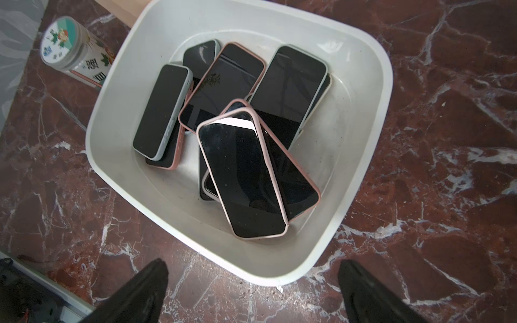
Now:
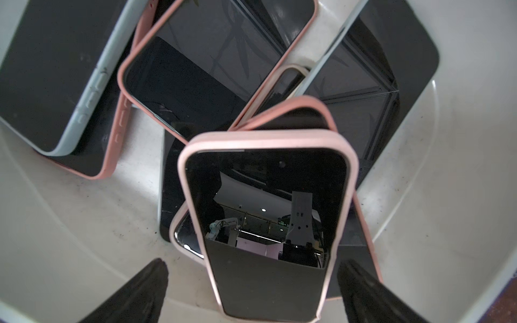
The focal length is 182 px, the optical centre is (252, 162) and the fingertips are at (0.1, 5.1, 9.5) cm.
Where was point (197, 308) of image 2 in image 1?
[219, 230]
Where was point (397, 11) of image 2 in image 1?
[288, 50]
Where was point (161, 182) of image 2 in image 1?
[199, 168]
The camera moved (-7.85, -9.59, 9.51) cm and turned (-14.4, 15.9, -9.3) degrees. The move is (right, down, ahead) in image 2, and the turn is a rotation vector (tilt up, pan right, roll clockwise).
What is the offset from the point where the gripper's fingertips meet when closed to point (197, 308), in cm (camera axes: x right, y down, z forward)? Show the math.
In image 1: (219, 230)
Lens distortion: small
Corrected for the turn = (219, 230) rotated by (14.4, -15.9, 9.3) degrees = (159, 175)
Disparity in y = 175 − 308 = -133 px
Pixels from centre = 175 − 162 = 13 px
Depth = (focal length × move down − pixels from centre × move ahead) / disparity = (182 × (-9.59) − 13 × 9.51) / (-133) = (-1745.38 − 123.63) / (-133) = -1869.01 / (-133) = 14.1 cm
Right of the camera ≈ -4.3 cm
Down from the camera ≈ 10.6 cm
From the fingertips = (right, down, depth) − fingertips = (-4.3, 10.6, 14.1) − (0.1, 5.1, 9.5) = (-4.4, 5.5, 4.6) cm
Between the fingers? no
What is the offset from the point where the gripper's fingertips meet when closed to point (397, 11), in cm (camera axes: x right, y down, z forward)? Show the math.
In image 1: (288, 50)
Lens distortion: small
Corrected for the turn = (288, 50) rotated by (14.4, -15.9, 9.3) degrees = (264, -15)
Disparity in x = 264 − 397 = -133 px
Pixels from centre = 264 − 252 = 12 px
Depth = (focal length × move right − pixels from centre × move ahead) / disparity = (182 × (-7.85) − 12 × 9.51) / (-133) = (-1428.7 − 114.12) / (-133) = -1542.82 / (-133) = 11.6 cm
Right of the camera ≈ 9.3 cm
Down from the camera ≈ -9.0 cm
From the fingertips = (right, down, depth) − fingertips = (9.3, -9.0, 11.6) − (0.1, 5.1, 9.5) = (9.2, -14.1, 2.1) cm
Between the fingers? no
